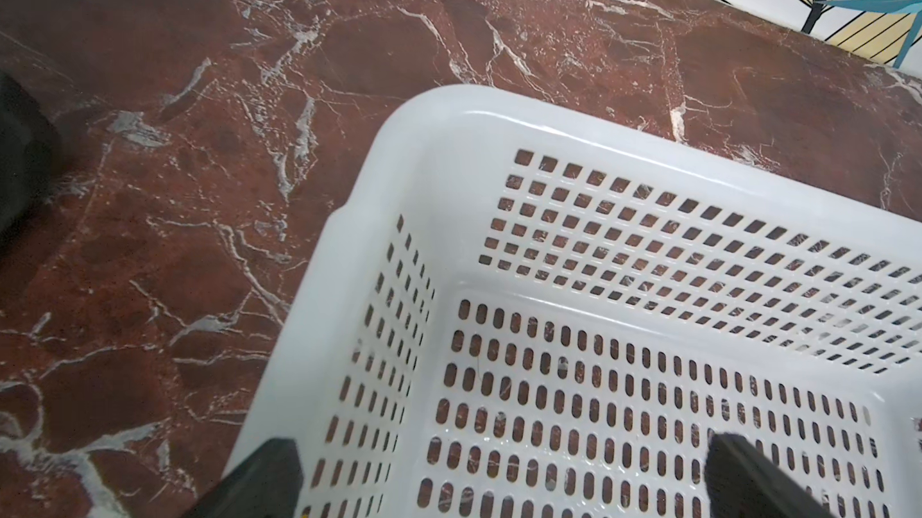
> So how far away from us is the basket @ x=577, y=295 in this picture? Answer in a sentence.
The depth is 23.1 cm.
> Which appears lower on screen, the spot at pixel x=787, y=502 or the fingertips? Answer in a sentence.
The spot at pixel x=787, y=502 is lower in the picture.
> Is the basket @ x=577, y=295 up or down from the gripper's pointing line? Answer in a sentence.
Shift down.
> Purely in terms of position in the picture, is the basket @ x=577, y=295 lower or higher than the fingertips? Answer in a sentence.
In the picture, the basket @ x=577, y=295 appears higher than the fingertips.
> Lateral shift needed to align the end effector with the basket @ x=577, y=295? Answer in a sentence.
My estimate is 4.0 cm to the right.
